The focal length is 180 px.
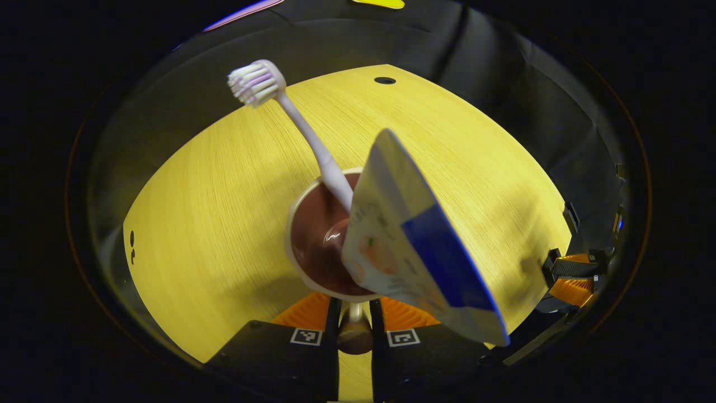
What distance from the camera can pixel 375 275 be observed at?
69 millimetres

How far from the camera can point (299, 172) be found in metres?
0.236

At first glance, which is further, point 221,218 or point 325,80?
point 325,80

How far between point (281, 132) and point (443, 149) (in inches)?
10.70

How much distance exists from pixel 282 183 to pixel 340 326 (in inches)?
8.20

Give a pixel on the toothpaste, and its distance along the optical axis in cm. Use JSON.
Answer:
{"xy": [414, 245], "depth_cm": 4.3}

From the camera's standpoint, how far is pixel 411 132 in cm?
26.6

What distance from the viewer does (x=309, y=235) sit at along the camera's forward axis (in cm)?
11.8

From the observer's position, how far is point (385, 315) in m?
0.083

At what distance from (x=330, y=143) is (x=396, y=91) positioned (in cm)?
22.7

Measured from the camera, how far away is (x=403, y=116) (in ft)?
0.919

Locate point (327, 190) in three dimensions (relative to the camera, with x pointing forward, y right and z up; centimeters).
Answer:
(11.4, -1.9, 1.2)

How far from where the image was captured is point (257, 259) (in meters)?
0.191

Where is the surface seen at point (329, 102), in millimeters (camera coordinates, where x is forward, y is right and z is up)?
(293, -52, 228)

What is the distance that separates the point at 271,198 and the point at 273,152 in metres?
0.090

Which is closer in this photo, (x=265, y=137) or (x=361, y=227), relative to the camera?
(x=361, y=227)

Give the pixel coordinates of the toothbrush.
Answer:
[304,131]

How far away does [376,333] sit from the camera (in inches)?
2.73

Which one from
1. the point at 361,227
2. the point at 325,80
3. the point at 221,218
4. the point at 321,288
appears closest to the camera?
the point at 361,227
